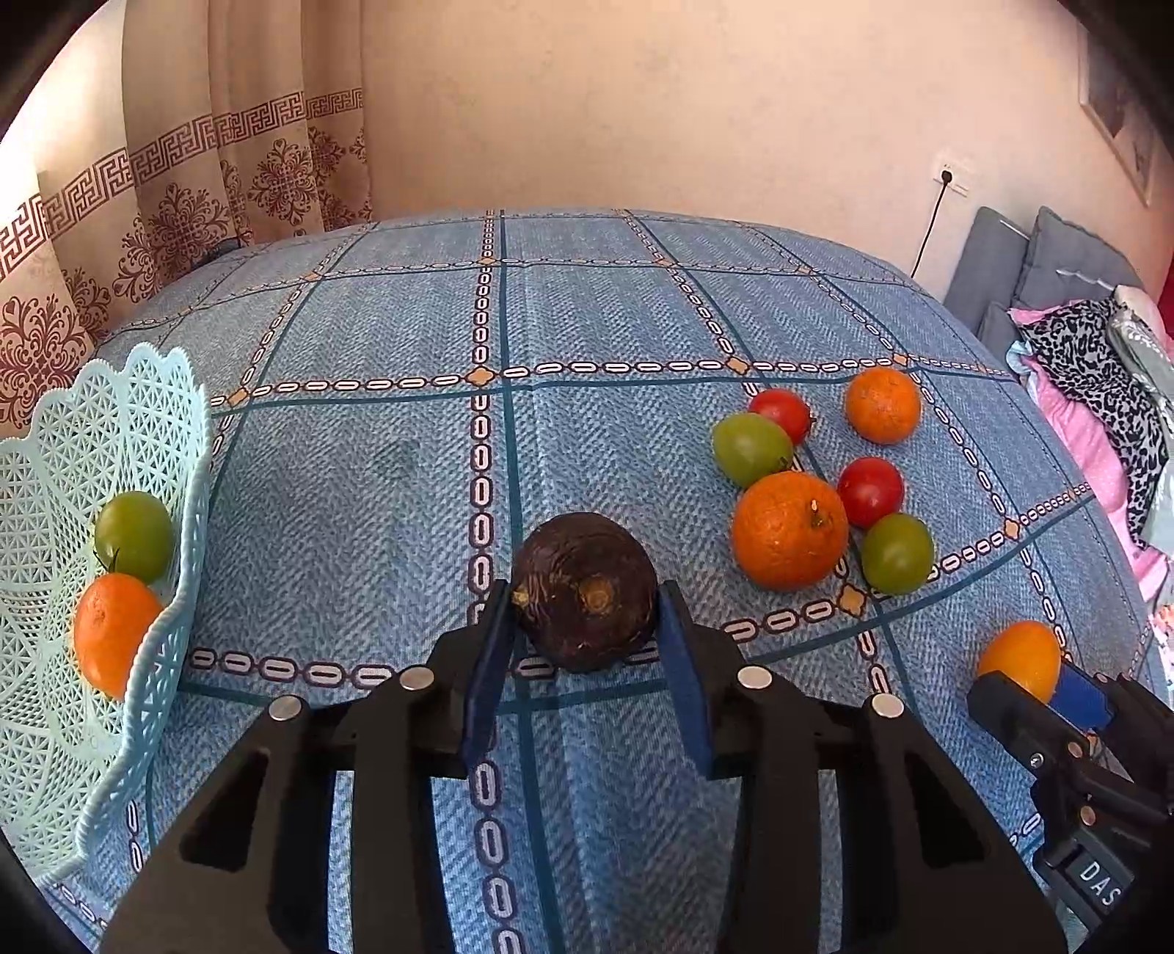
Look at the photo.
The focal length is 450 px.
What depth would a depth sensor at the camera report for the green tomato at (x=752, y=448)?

15.0 cm

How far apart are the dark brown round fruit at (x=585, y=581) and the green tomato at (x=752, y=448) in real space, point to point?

8.1 cm

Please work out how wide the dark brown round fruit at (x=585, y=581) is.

3.7 cm

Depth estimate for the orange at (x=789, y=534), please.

12.0 cm

